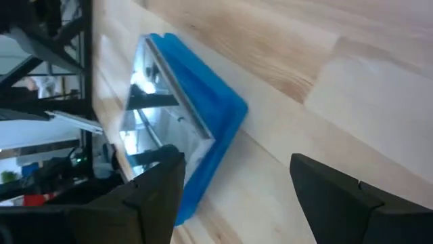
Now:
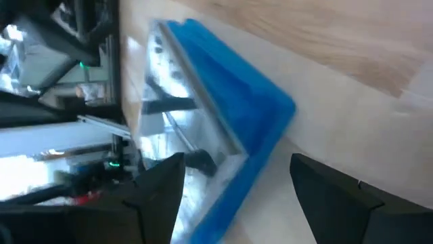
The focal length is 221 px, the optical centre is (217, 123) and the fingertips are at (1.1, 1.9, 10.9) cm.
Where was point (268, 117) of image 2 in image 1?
[229, 115]
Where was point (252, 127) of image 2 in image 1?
[218, 121]
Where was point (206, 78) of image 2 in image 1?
[182, 83]
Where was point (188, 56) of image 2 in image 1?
[168, 64]
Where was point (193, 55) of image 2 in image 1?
[171, 64]
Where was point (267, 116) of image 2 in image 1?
[228, 114]
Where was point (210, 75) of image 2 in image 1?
[185, 81]
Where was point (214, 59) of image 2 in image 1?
[191, 69]
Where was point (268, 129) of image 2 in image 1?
[229, 123]
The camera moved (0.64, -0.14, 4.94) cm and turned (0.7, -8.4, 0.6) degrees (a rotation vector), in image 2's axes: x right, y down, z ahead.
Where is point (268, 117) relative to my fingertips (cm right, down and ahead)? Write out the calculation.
Match in image 1: (229, 115)
Lens distortion: small
With the camera's turn undone = (229, 115) rotated by (-0.7, 8.4, -0.6) degrees = (262, 117)
Disparity in x = 262 - 268 = -6 px, too small to triangulate
Depth ≈ 11.6 cm
Right of the camera = (x - centre x) * depth / focal length = (268 - 217) * 11.6 / 221 = 2.7 cm
Down from the camera = (y - centre y) * depth / focal length = (117 - 123) * 11.6 / 221 = -0.3 cm
Offset = (right, down, depth) - fingertips = (2.7, -0.3, 11.6) - (1.1, 1.9, 10.9) = (1.6, -2.2, 0.7) cm
Is that point where the fingertips would close? maybe
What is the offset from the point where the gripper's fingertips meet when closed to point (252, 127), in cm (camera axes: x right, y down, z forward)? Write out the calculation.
Match in image 1: (218, 121)
Lens distortion: small
With the camera's turn undone = (218, 121) rotated by (-0.7, 8.4, -0.6) degrees = (251, 124)
Disparity in y = 124 - 127 = -3 px, too small to triangulate
Depth ≈ 11.5 cm
Right of the camera = (x - centre x) * depth / focal length = (252 - 217) * 11.5 / 221 = 1.8 cm
Down from the camera = (y - centre y) * depth / focal length = (127 - 123) * 11.5 / 221 = 0.2 cm
Offset = (right, down, depth) - fingertips = (1.8, 0.2, 11.5) - (1.1, 1.9, 10.9) = (0.7, -1.7, 0.6) cm
Is that point where the fingertips would close? maybe
